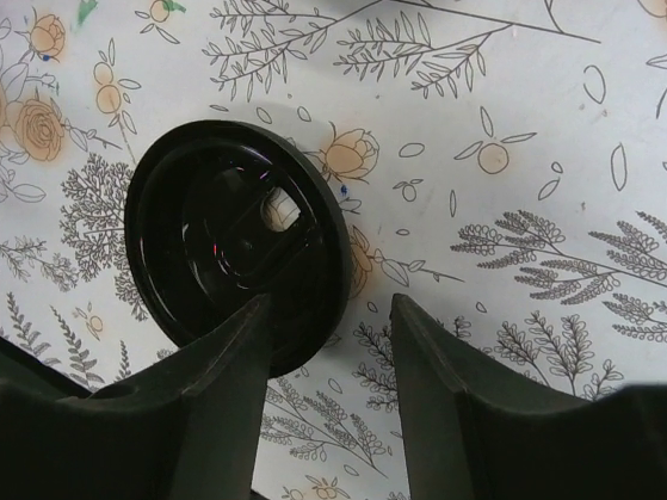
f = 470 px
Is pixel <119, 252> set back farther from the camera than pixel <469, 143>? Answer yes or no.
Yes.

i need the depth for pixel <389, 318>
Depth: 16.8 centimetres.

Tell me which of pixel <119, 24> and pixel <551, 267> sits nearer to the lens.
Pixel <551, 267> is closer to the camera.

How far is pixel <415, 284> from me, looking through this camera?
The depth is 16.2 centimetres.

